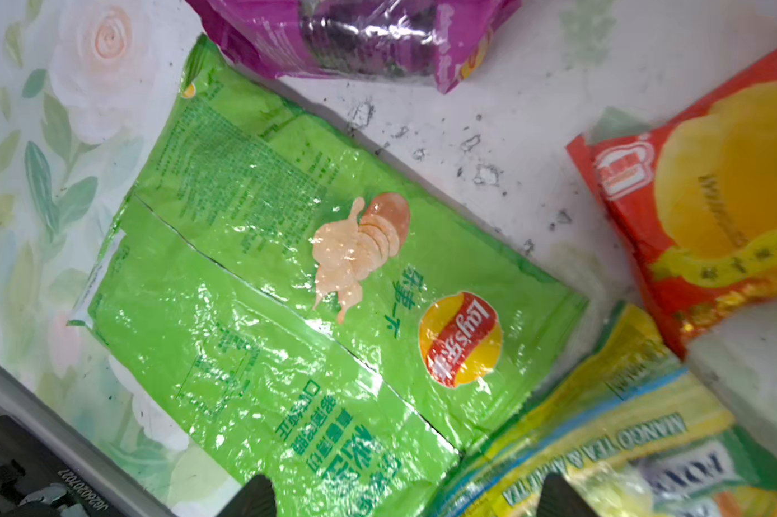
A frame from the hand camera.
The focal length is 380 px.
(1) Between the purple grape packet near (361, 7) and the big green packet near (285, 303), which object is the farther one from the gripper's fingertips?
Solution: purple grape packet
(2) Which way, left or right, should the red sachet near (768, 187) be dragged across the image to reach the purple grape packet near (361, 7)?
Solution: left
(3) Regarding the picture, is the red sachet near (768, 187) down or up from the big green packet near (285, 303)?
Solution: up
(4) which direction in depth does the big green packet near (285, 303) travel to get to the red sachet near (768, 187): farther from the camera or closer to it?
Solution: closer
